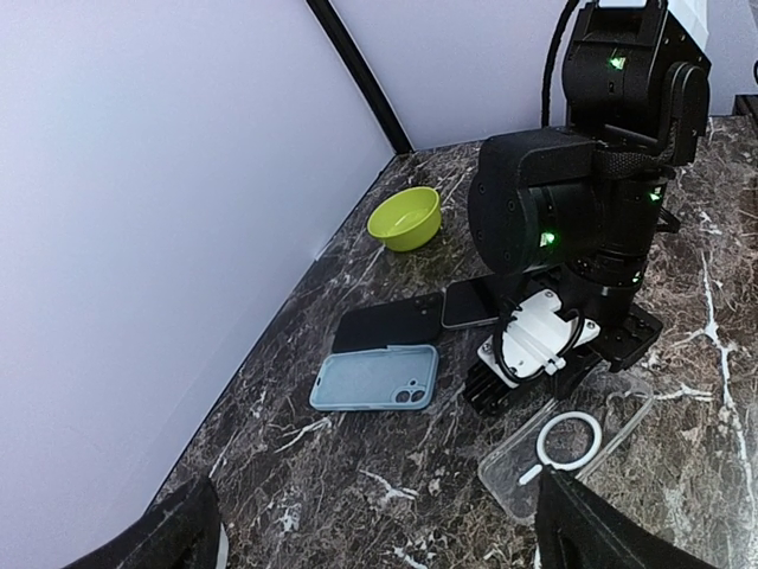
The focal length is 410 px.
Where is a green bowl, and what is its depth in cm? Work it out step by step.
Pixel: (393, 219)
Edge pixels: (374, 237), (440, 204)
Size in pixels = √((440 - 374)² + (237 - 204)²) = 74 px
Actual size ≈ 10.8 cm
Distance from the camera = focal length × actual size / size in pixels = 410 × 10.8 / 74 = 59.8 cm
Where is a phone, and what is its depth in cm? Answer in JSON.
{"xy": [469, 307], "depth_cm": 44.8}
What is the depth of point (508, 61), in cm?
64.7
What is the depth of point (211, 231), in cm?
59.2
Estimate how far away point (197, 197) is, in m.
0.571
